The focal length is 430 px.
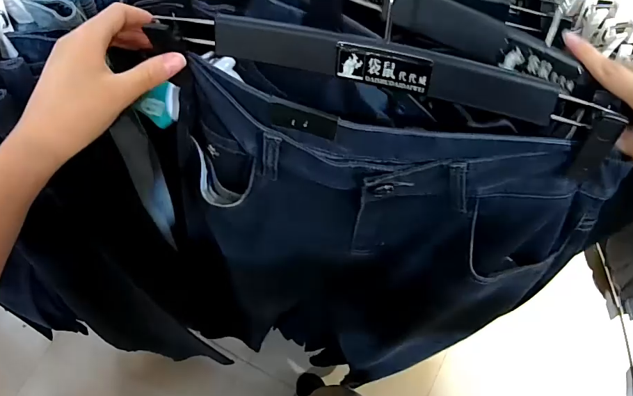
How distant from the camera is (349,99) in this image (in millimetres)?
298

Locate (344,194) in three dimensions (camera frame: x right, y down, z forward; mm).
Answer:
(22, -3, 344)

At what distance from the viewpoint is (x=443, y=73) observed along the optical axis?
0.240 metres

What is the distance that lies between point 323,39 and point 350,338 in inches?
17.72

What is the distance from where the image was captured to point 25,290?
2.293ft

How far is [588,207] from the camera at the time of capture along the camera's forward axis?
28.5 centimetres

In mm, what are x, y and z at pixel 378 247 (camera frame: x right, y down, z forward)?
(61, 49, 417)

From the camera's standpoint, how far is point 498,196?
30.4 centimetres

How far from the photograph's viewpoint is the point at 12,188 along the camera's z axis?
0.209 metres

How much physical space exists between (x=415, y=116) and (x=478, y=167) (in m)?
0.061

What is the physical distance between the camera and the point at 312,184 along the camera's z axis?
13.32 inches

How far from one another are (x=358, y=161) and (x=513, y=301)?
24.5cm

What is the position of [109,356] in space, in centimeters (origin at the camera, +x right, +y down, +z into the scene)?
(-59.4, 48.7, 109.7)

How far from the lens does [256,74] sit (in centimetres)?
33.2

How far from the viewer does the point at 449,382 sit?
134.0 cm
